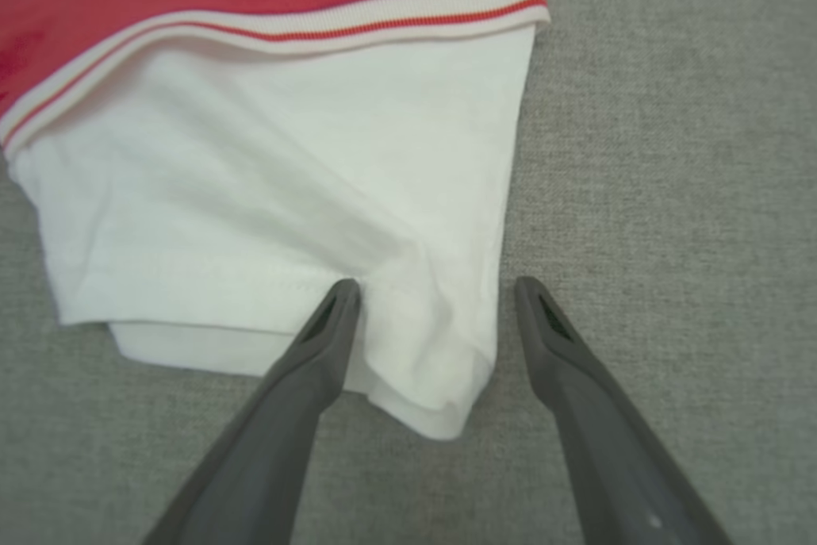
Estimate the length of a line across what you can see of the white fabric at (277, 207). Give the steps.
True span ≈ 13.1 cm
Edge pixels: (12, 176), (501, 234)
Span in pixels = √((501 - 12)² + (234 - 176)²) = 492 px
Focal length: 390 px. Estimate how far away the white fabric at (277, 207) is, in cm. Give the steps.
Depth = focal length · true span / span in pixels = 390 · 13.1 / 492 = 10.4 cm
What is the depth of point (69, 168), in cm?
10.1
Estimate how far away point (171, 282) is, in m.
0.101
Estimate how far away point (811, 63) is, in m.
0.120
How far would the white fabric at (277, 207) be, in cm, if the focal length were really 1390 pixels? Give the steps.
Depth = focal length · true span / span in pixels = 1390 · 13.1 / 492 = 37.0 cm
